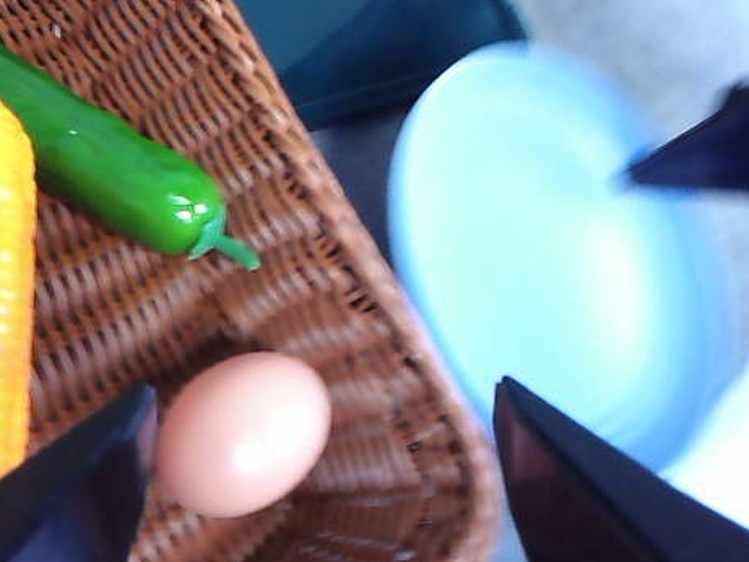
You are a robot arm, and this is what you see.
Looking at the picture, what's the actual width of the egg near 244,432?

about 5.7 centimeters

